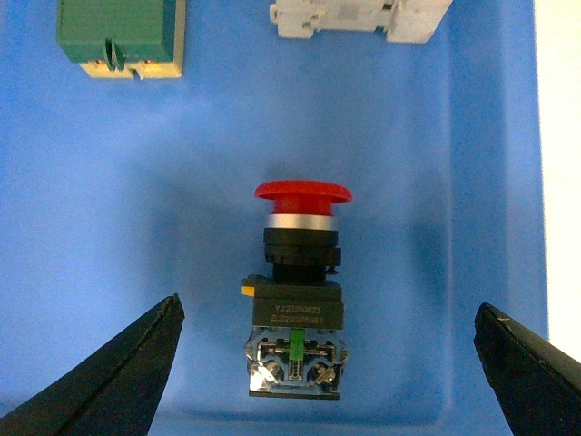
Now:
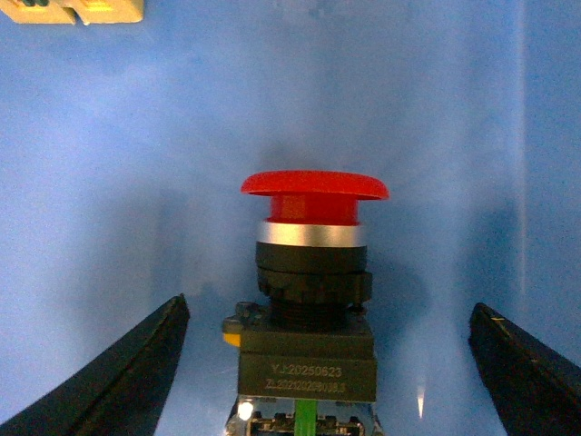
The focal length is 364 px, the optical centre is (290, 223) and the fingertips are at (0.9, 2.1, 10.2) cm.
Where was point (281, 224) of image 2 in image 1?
[281, 215]
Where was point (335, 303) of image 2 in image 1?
[316, 266]
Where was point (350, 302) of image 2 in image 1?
[327, 266]
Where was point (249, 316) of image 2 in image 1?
[257, 278]
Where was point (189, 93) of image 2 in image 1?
[213, 127]
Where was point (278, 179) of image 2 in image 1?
[279, 185]
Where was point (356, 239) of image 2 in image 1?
[330, 225]
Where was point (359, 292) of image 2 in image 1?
[332, 259]
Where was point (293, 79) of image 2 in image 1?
[288, 117]
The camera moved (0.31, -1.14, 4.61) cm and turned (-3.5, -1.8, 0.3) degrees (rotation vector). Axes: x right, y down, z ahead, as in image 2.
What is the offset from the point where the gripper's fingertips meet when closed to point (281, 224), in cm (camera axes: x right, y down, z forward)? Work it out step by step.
Same point in image 1: (281, 215)
Lens distortion: small
Corrected for the turn = (281, 215) rotated by (3.5, 1.8, -0.3) degrees = (292, 193)
Shift in y = 193 - 224 = -31 px
Pixels from centre = 193 - 223 = -30 px
Depth = (focal length * move down - pixels from centre * move ahead) / shift = (364 * (-1.14) - (-30) * 4.61) / (-31) = (-414.96 - (-138.3)) / (-31) = -276.66 / (-31) = 8.9 cm
Right of the camera = (x - centre x) * depth / focal length = (281 - 290) * 8.9 / 364 = -0.2 cm
Down from the camera = (y - centre y) * depth / focal length = (224 - 223) * 8.9 / 364 = 0.0 cm
Offset = (right, down, depth) - fingertips = (-0.2, 0.0, 8.9) - (0.9, 2.1, 10.2) = (-1.1, -2.1, -1.3) cm
Is that point where the fingertips would close? no
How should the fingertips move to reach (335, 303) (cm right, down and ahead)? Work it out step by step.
Same point in image 1: (316, 266)
Lens distortion: small
Corrected for the turn = (316, 266) rotated by (3.5, 1.8, -0.3) degrees = (328, 244)
Shift in y = 244 - 303 = -59 px
Pixels from centre = 244 - 223 = 21 px
Depth = (focal length * move down - pixels from centre * move ahead) / shift = (364 * (-1.14) - 21 * 4.61) / (-59) = (-414.96 - 96.81) / (-59) = -511.77 / (-59) = 8.7 cm
Right of the camera = (x - centre x) * depth / focal length = (335 - 290) * 8.7 / 364 = 1.1 cm
Down from the camera = (y - centre y) * depth / focal length = (303 - 223) * 8.7 / 364 = 1.9 cm
Offset = (right, down, depth) - fingertips = (1.1, 1.9, 8.7) - (0.9, 2.1, 10.2) = (0.2, -0.2, -1.5) cm
Is that point where the fingertips would close? yes
